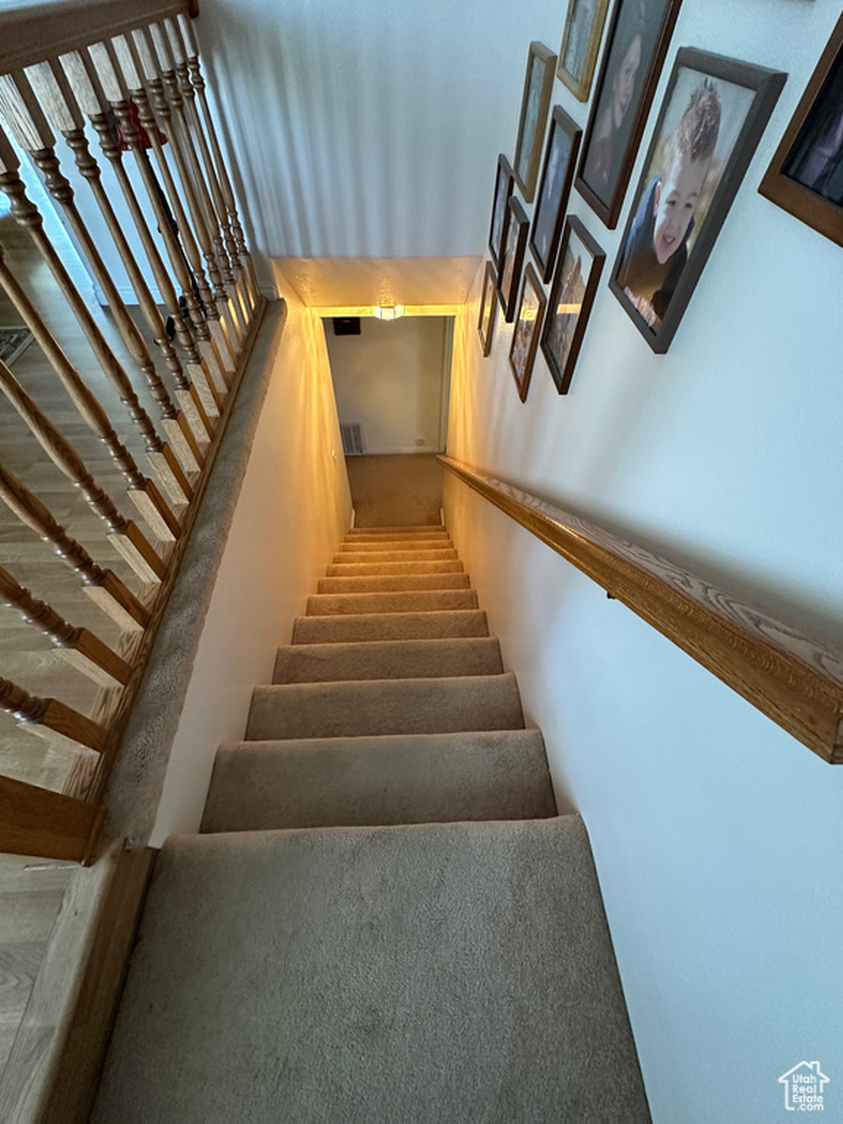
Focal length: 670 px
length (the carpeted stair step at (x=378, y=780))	0.79 meters.
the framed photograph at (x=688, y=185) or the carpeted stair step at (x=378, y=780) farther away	The carpeted stair step.
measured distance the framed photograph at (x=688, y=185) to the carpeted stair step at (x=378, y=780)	1.28 meters.
